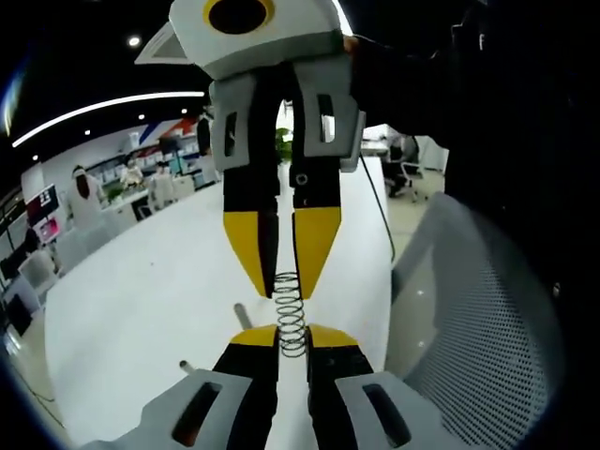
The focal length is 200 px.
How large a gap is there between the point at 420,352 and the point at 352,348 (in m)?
0.19

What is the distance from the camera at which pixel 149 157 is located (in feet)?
12.26

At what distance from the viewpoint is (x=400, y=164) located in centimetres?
245.7

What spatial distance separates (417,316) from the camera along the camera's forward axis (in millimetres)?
222

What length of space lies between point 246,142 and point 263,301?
10.75 inches

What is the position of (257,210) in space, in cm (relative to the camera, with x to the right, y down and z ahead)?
(-1.9, -1.0, 9.1)

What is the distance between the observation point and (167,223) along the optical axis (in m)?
0.77

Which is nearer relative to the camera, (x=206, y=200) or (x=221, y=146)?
(x=221, y=146)

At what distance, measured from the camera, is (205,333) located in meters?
0.25

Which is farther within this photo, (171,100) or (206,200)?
(171,100)

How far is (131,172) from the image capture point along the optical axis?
3.01 metres

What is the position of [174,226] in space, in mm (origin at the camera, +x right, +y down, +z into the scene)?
(-510, -26, 715)

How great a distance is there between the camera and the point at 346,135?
0.08 m

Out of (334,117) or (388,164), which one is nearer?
(334,117)

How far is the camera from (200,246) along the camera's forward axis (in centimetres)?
52.1

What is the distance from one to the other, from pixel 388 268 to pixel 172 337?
0.40 metres
